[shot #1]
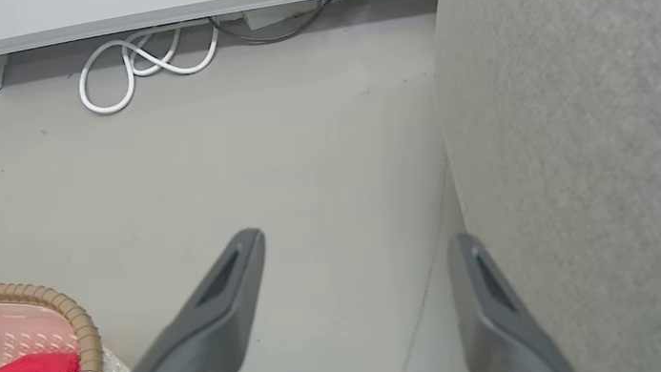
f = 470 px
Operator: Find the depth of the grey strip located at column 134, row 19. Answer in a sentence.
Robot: Its depth is about 63.5 cm.
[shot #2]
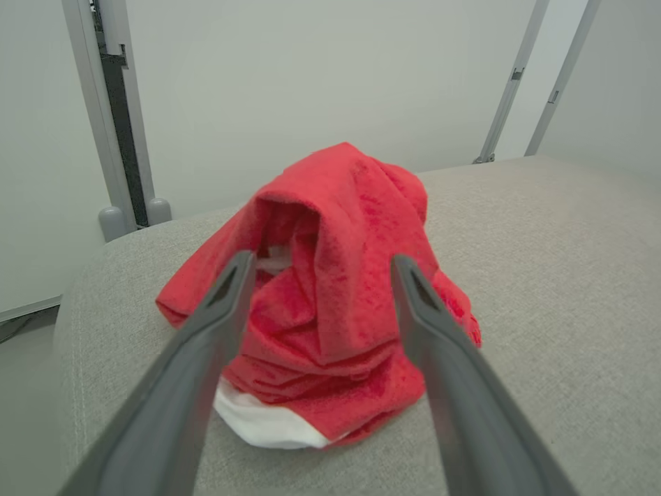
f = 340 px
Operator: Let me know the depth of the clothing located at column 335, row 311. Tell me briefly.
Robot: Approximately 14.3 cm.
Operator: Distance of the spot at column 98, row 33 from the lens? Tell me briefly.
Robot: Estimated at 46.2 cm.
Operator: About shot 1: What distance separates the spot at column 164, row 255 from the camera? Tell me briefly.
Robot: 48.4 cm from the camera.
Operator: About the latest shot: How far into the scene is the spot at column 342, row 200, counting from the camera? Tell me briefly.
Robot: 14.7 cm from the camera.
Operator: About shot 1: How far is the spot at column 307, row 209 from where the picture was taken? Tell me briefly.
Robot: About 49.3 cm from the camera.
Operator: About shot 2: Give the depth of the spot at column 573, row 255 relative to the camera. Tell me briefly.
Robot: Approximately 38.3 cm.
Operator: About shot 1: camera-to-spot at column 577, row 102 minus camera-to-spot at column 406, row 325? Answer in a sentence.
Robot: Depth difference is -25.2 cm.
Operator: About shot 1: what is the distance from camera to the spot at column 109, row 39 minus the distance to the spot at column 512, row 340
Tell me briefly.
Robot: Something like 67.6 cm.
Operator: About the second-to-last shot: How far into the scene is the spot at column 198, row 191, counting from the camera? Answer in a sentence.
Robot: I'd estimate 53.1 cm.
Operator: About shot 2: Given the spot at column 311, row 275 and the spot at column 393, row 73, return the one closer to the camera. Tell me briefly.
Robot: the spot at column 311, row 275
